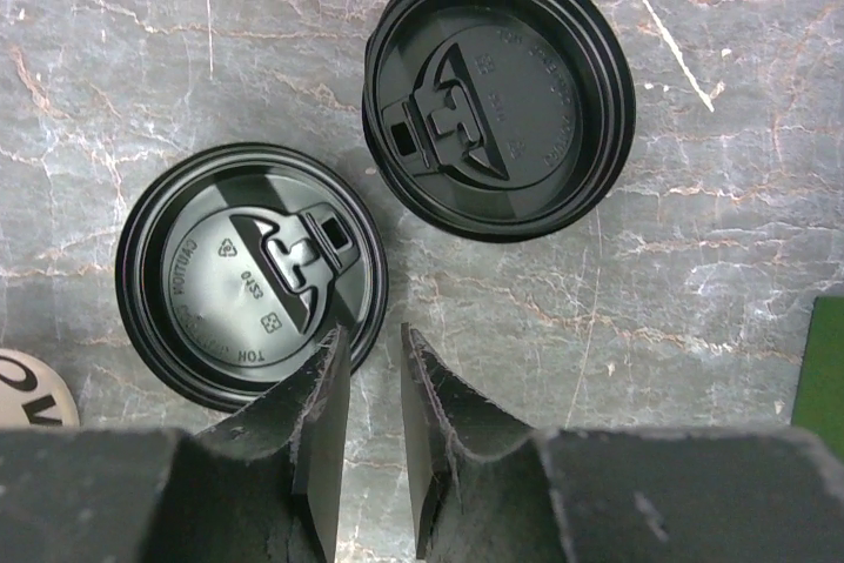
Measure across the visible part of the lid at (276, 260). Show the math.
Actual span ~ 9.0 cm
Edges: (122, 313), (374, 227)
Span in pixels = sqrt((374 - 122)**2 + (313 - 227)**2) = 266 px
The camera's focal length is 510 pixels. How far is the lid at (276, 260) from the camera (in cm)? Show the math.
Depth = focal length * actual span / span in pixels = 510 * 9.0 / 266 = 17.3 cm
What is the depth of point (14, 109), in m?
0.18
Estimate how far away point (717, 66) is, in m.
0.20
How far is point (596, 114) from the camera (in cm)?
17.6
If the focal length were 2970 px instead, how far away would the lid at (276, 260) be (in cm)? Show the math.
Depth = focal length * actual span / span in pixels = 2970 * 9.0 / 266 = 100.5 cm
